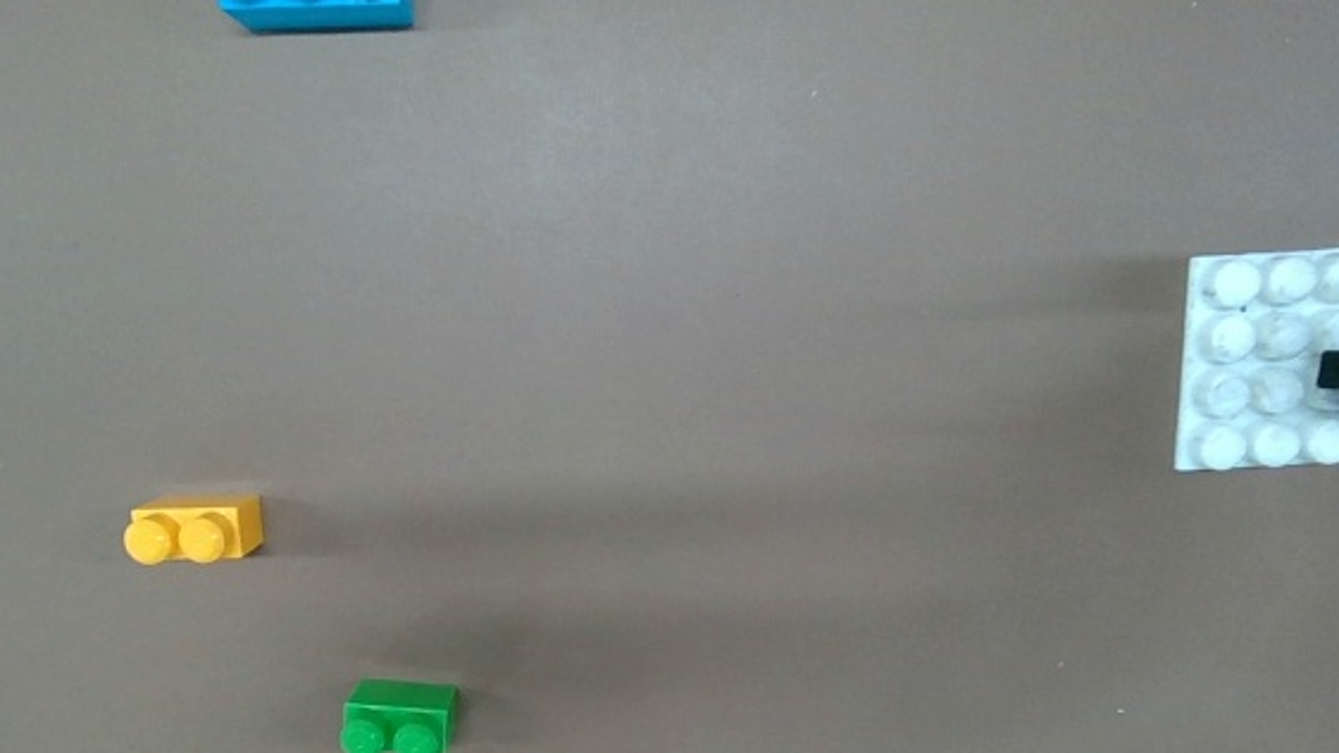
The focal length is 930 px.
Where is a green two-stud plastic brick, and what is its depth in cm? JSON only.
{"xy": [406, 720], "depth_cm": 55.6}
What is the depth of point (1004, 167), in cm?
52.8
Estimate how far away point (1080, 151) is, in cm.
52.6
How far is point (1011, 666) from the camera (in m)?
0.59
